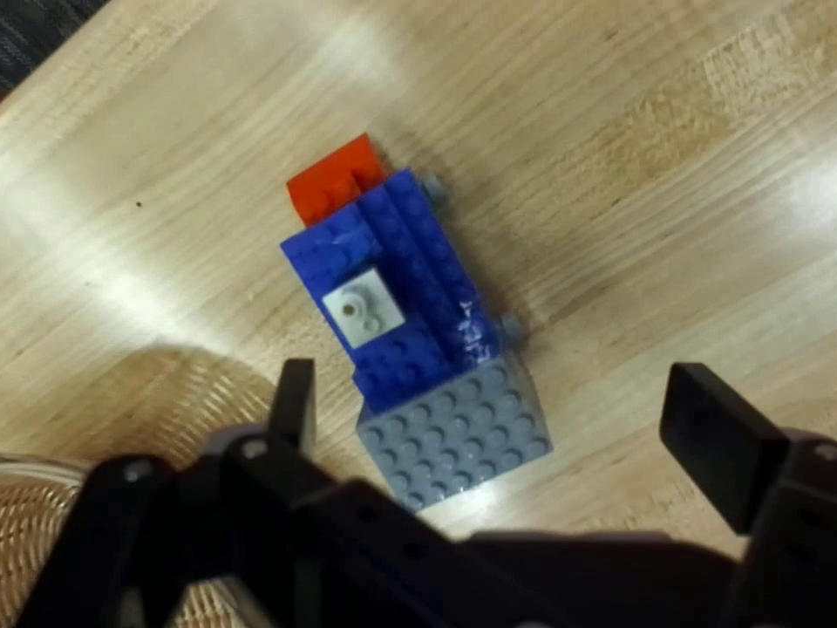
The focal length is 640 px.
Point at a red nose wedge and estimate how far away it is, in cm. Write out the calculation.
Pixel: (336, 180)
Edge pixels: (293, 207), (378, 155)
Apparent size = √((378 - 293)² + (207 - 155)²) = 100 px
Actual size ≈ 3.2 cm
Distance = focal length × actual size / apparent size = 640 × 3.2 / 100 = 20.5 cm
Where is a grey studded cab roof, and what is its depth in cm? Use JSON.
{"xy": [457, 433], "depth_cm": 17.8}
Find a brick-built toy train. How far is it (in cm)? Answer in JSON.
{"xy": [417, 297], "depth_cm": 18.9}
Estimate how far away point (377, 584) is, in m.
0.079
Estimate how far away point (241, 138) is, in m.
0.227
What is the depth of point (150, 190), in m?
0.238
